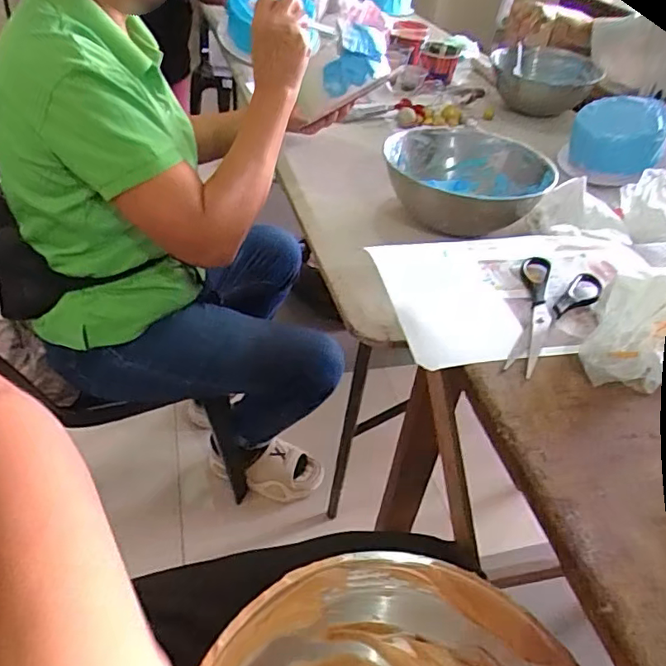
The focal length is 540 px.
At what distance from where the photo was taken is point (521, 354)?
1.388 feet

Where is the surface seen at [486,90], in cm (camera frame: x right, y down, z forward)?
(35.7, -56.4, 126.2)

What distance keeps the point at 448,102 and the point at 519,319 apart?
895 millimetres

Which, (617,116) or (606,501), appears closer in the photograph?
(606,501)

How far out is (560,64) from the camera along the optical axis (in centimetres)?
124.5

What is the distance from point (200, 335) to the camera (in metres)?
0.88

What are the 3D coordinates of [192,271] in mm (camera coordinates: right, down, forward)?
(-242, -106, 932)

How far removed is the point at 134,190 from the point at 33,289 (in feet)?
1.04

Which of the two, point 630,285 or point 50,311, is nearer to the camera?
point 630,285

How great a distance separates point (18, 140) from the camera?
65.8 centimetres

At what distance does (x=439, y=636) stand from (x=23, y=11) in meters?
0.77

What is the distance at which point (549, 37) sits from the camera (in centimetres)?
134.6

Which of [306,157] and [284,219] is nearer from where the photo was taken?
[306,157]

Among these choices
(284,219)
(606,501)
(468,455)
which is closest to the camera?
(606,501)

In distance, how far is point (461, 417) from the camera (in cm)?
138.2

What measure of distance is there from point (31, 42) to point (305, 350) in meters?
0.56

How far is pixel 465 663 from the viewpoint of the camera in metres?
0.36

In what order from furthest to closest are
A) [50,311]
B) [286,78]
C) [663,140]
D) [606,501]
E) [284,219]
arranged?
[284,219]
[663,140]
[50,311]
[286,78]
[606,501]

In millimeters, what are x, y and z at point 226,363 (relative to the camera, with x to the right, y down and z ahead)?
(-167, 47, 851)

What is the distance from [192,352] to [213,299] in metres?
0.18

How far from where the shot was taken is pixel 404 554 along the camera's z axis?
1.150 feet

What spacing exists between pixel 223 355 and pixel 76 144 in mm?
365

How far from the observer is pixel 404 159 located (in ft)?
2.84
